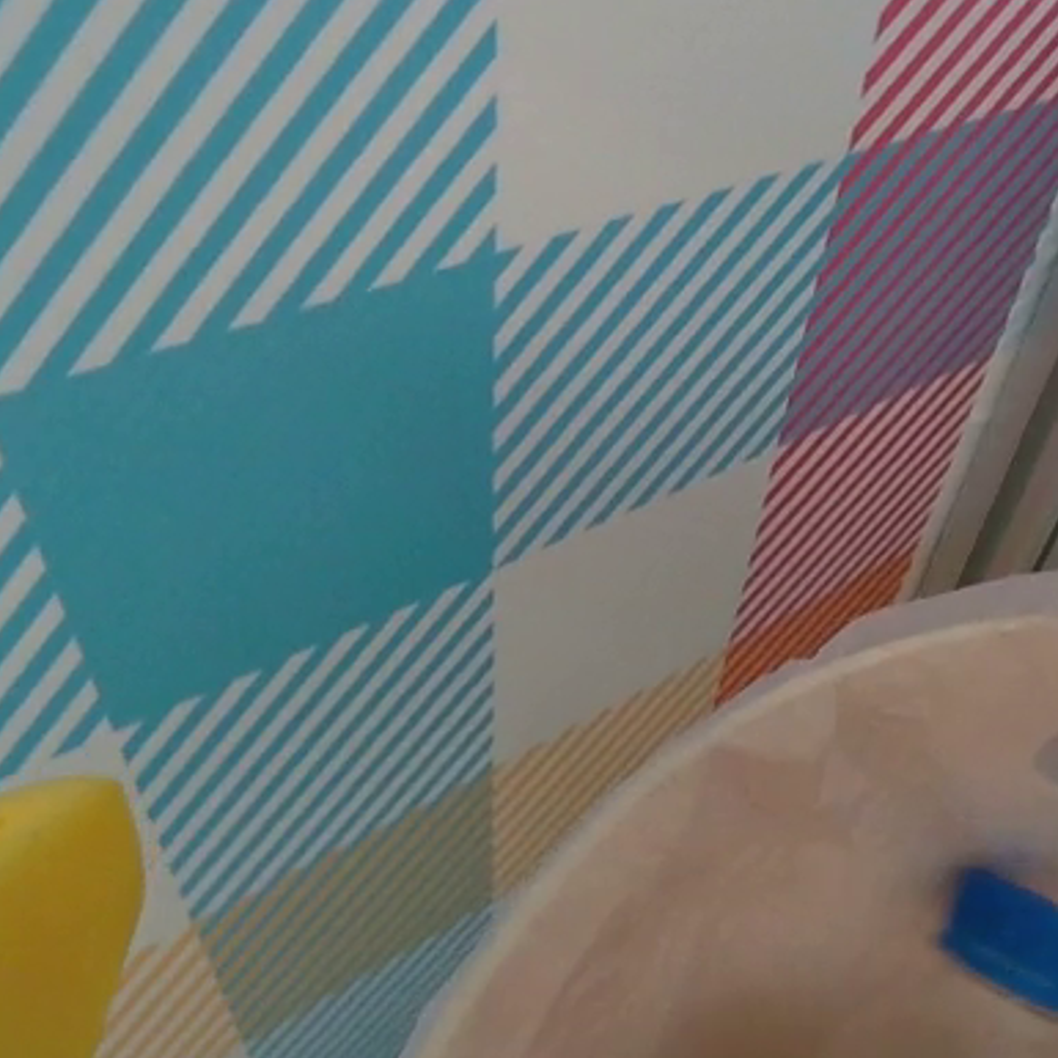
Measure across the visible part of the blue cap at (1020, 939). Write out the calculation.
Actual size ≈ 2.0 cm
Opposite edges: (997, 985), (1042, 897)
Size in pixels = √((1042 − 997)² + (985 − 897)²) = 99 px
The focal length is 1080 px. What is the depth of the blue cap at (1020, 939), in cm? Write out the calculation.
Depth = focal length × actual size ÷ size in pixels = 1080 × 2.0 ÷ 99 = 21.8 cm
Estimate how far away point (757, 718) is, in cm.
16.8
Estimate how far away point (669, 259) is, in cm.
22.1
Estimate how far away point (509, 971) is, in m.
0.14
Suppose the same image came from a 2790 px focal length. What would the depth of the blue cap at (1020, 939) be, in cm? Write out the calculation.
Depth = focal length × actual size ÷ size in pixels = 2790 × 2.0 ÷ 99 = 56.4 cm
